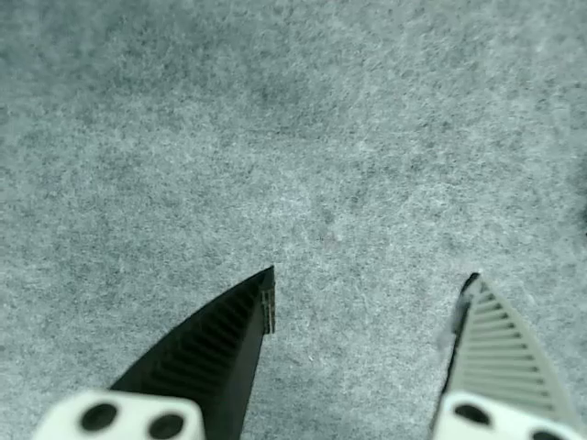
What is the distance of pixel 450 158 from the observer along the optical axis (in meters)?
0.18

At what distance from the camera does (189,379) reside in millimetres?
86

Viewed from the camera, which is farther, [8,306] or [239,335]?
[8,306]

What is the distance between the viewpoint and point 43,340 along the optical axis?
222 millimetres

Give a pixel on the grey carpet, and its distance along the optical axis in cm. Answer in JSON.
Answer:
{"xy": [275, 137], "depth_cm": 17.6}

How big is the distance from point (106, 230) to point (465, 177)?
165 millimetres

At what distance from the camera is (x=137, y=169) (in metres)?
0.18

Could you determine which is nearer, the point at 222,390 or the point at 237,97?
the point at 222,390

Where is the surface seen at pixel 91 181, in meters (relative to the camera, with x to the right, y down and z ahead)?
(-0.091, -0.017, 0.187)

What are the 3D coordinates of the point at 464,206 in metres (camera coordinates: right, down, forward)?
(0.076, -0.006, 0.184)

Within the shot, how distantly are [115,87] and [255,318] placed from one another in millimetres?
118

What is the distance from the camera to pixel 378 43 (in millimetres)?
160

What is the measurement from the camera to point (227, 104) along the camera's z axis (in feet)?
0.56

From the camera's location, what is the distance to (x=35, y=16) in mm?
161

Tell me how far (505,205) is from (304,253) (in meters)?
0.09

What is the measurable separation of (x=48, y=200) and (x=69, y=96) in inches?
1.97

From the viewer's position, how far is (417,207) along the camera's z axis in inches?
7.28

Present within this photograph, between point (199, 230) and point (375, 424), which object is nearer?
point (199, 230)
